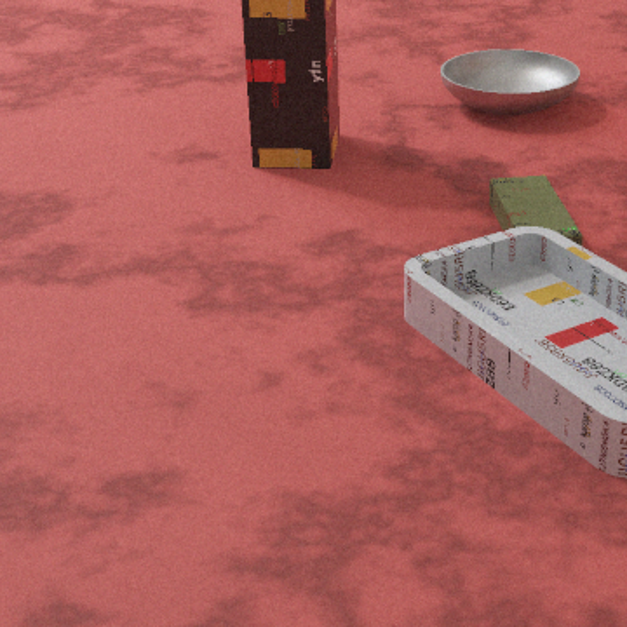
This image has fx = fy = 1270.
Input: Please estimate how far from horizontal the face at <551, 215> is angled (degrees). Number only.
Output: 0
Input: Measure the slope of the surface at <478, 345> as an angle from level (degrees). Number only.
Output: 90
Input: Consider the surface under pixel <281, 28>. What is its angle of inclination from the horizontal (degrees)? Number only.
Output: 90
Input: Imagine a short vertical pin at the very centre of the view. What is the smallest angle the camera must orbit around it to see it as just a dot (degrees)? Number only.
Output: 61
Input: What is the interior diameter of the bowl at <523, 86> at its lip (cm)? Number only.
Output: 7.8
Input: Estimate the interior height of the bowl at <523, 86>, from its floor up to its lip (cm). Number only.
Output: 2.0
